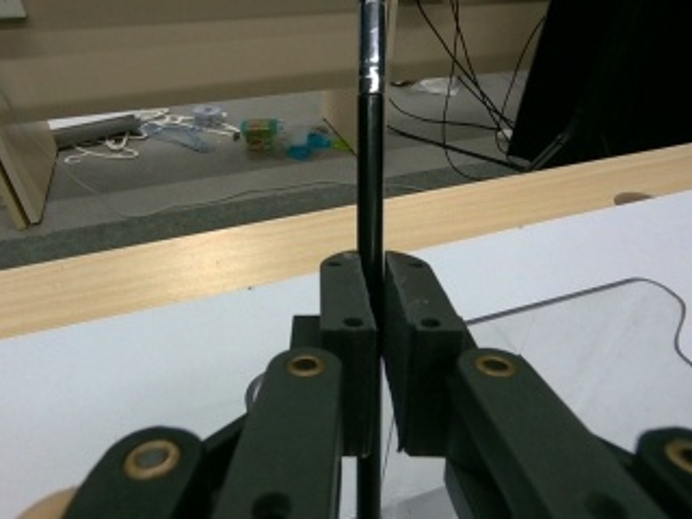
Query: Check whether the surface at (403, 109) lies at a greater depth than the thin black rod at (368, 141). Yes or no?
Result: Yes
Query: Depth of the surface at (301, 262) from the viewer (cm)? Just the number.
Result: 34.6
Query: Work out how far the surface at (59, 215) is from the camera's viewpoint. (in cm) Just the number.
Result: 151.5
Query: I want to know how far the surface at (405, 174) is from the camera. (in cm) Just the number.
Result: 173.8
Query: Tell me the distance from the viewpoint to the surface at (396, 202). (in cm) Just the number.
Result: 41.9
Query: From the camera, how far is the surface at (416, 254) (cm)? Just the number.
Result: 32.9
Query: Depth estimate for the surface at (386, 202), please. (in cm) Just the number.
Result: 41.7
Query: Determine the distance from the surface at (405, 174) to the thin black rod at (368, 141). (in cm) Just the number.
Result: 166.6
